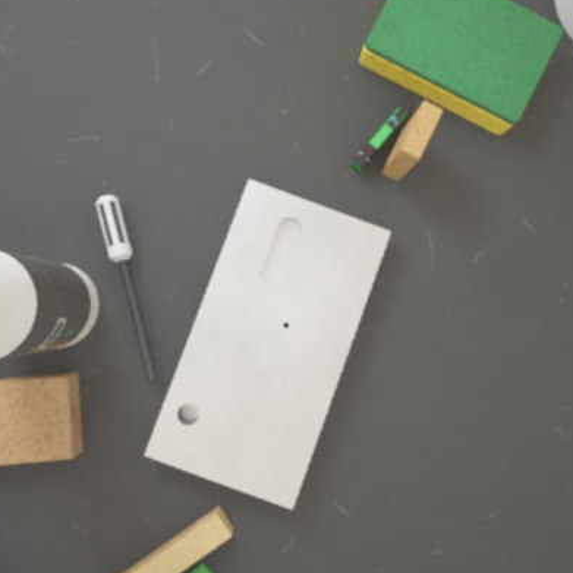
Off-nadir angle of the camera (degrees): 3
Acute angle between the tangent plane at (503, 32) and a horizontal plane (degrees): 0
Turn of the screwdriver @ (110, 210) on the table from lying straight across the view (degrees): 75
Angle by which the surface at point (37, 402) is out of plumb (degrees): 90
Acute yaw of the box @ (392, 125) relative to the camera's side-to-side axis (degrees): 50
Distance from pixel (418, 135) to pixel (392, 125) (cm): 5
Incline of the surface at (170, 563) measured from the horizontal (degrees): 0
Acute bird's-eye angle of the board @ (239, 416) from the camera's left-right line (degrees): 70
